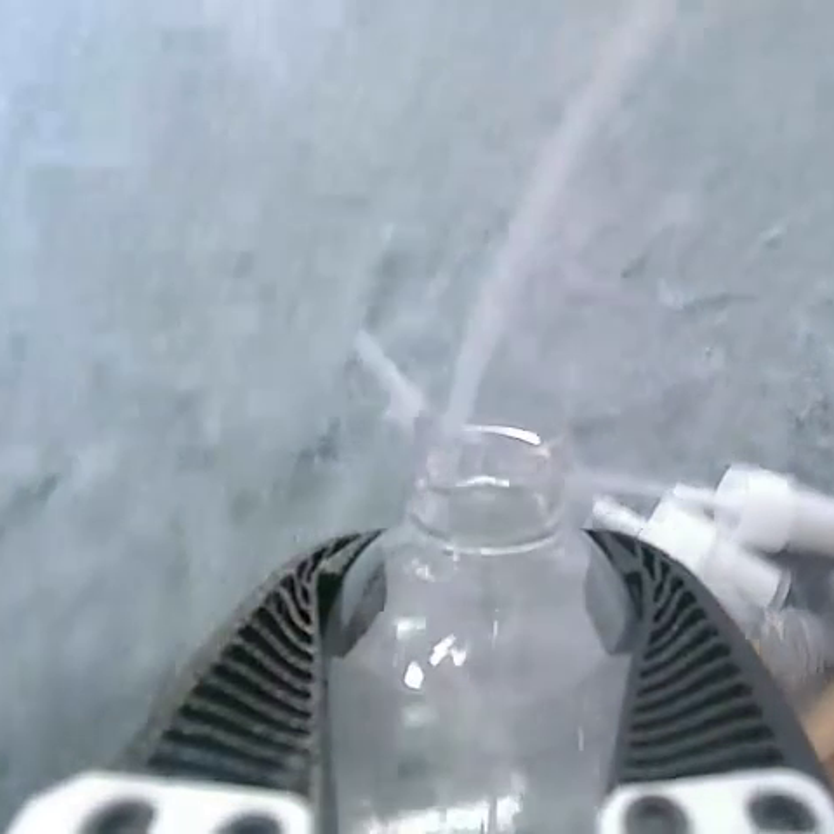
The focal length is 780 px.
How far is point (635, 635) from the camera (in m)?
0.109
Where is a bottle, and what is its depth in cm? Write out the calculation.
Location: (506, 676)
Endpoints: (327, 629), (629, 629)
Size in pixels = 629 - 327 = 302 px
True size ≈ 4.2 cm
Distance = focal length × true size / size in pixels = 780 × 4.2 / 302 = 10.8 cm
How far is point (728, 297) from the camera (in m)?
0.283
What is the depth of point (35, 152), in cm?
28.4
